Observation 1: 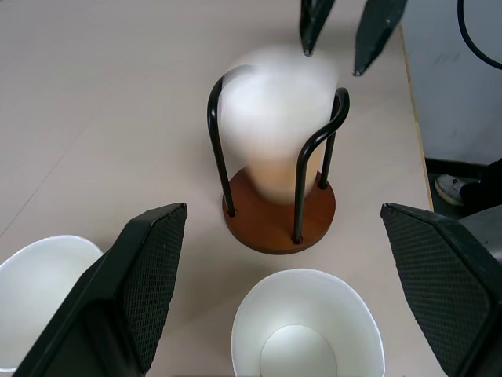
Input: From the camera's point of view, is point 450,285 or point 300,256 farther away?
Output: point 300,256
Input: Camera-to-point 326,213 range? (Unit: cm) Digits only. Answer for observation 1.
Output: 27.6
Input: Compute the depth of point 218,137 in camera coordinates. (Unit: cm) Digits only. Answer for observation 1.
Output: 19.3
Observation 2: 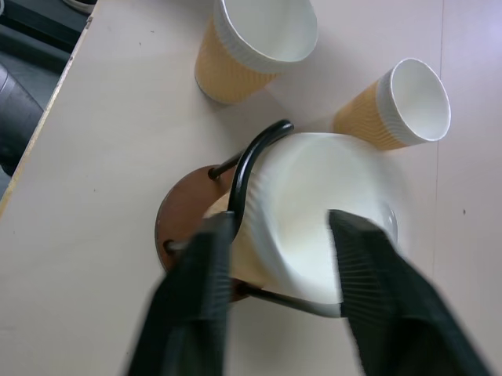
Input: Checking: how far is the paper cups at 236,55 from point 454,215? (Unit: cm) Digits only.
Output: 35.3
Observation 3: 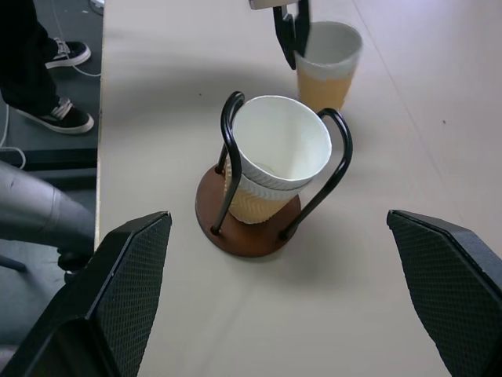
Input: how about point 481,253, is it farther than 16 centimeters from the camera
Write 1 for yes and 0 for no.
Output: 0
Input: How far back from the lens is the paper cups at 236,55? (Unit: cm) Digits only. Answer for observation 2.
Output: 19.8
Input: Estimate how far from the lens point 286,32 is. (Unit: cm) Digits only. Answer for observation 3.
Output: 30.7
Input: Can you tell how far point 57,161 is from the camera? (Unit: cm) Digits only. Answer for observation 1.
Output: 34.7
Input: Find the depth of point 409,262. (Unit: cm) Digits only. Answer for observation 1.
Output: 8.7
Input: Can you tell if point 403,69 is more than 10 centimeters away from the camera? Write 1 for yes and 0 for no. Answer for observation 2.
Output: 1
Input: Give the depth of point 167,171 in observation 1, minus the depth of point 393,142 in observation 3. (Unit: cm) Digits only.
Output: -7.2
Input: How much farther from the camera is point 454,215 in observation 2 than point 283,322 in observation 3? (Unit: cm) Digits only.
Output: 12.0
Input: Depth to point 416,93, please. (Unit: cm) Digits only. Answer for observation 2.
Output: 28.2
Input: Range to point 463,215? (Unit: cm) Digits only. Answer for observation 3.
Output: 36.9
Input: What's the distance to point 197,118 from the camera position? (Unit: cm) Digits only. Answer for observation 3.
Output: 34.9
